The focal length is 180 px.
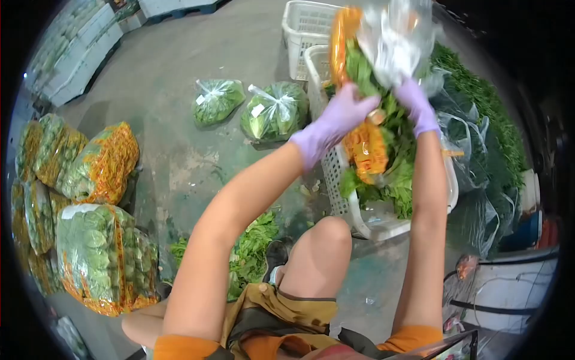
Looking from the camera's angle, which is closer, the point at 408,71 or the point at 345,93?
the point at 345,93

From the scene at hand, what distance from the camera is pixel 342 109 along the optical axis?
23.5 centimetres

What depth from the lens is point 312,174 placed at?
2.739 feet

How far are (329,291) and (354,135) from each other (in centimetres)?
36.8

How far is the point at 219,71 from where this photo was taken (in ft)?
3.145

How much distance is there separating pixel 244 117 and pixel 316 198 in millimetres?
511

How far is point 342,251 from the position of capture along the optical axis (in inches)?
14.59

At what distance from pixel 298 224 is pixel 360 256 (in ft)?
1.078

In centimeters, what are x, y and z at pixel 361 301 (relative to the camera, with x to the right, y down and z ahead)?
(36.7, 62.5, 71.1)

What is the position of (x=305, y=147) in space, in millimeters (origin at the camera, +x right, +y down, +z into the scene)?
(22, -37, 233)

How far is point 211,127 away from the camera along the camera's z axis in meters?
0.878

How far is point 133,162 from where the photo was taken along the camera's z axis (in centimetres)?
72.7

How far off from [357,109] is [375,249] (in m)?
0.734

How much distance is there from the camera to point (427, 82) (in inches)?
11.92

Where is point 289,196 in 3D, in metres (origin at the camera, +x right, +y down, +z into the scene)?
(0.006, 0.089, 0.821)

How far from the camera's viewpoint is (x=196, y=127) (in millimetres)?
868

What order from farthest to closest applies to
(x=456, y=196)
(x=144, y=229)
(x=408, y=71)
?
(x=144, y=229)
(x=456, y=196)
(x=408, y=71)

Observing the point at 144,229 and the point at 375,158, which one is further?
the point at 144,229

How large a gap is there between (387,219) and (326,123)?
0.468 m

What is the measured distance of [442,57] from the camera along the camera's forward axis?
65.4 cm

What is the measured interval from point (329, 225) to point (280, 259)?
378mm

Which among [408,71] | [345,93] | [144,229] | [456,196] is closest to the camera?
[345,93]
